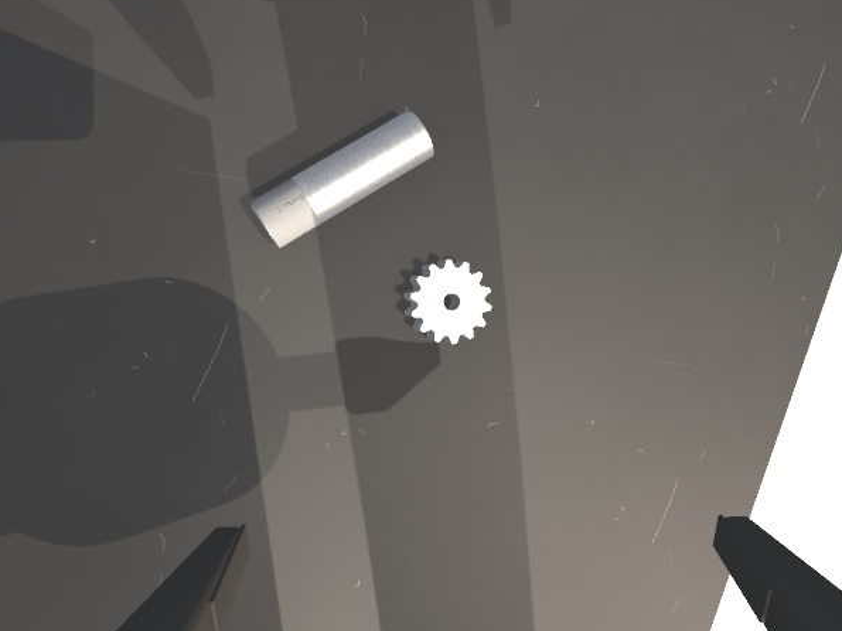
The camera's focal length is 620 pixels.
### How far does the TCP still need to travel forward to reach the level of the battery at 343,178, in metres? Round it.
0.11 metres

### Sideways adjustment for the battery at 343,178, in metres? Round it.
0.04 metres left

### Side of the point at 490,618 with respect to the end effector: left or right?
right

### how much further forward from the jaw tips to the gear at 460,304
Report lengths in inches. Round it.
4 inches

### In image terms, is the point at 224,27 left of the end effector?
yes

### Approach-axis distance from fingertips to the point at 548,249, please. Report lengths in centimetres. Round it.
14 centimetres

